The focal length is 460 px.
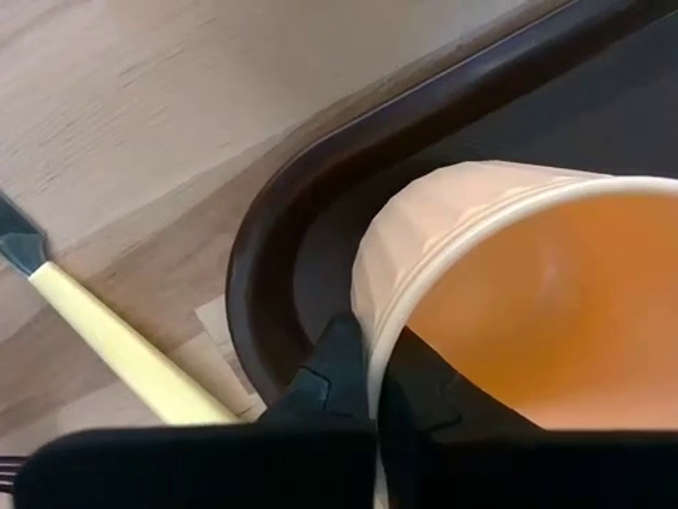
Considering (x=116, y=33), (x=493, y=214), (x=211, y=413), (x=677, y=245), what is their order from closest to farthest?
(x=493, y=214) < (x=677, y=245) < (x=116, y=33) < (x=211, y=413)

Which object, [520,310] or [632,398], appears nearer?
[632,398]

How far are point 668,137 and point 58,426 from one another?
0.27 meters

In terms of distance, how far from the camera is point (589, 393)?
0.445ft

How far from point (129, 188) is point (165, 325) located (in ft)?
0.18

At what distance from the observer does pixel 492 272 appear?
0.17 meters

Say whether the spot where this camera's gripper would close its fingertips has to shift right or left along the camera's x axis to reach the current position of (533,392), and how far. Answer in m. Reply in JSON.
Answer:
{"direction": "right", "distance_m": 0.053}

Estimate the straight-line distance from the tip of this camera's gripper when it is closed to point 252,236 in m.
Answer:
0.06

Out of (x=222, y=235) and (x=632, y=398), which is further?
(x=222, y=235)

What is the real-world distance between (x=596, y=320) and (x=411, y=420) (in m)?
0.11

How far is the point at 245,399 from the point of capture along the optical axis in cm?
19.4

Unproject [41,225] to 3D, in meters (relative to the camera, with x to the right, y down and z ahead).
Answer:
(-0.111, -0.011, 0.169)

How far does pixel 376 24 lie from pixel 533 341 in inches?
4.80

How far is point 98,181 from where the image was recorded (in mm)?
165

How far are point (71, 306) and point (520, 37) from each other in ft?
0.61

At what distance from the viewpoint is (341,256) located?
0.18 m

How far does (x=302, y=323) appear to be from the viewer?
0.602ft

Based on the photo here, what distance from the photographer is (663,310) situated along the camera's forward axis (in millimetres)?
125

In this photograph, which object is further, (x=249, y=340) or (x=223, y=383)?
(x=223, y=383)

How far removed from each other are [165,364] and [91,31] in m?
0.12

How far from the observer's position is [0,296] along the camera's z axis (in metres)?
0.17

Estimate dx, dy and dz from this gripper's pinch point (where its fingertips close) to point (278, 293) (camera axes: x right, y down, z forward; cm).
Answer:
(-3.1, -0.5, 6.3)

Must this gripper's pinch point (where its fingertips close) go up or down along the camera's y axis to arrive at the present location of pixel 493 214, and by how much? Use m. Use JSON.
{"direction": "up", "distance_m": 0.027}

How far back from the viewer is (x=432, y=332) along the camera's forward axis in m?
0.17

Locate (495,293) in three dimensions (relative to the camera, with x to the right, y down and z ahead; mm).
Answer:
(57, 14, 168)

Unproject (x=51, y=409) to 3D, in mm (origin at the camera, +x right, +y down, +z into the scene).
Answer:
(-122, 66, 190)

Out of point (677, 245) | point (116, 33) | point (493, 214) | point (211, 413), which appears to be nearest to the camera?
point (493, 214)
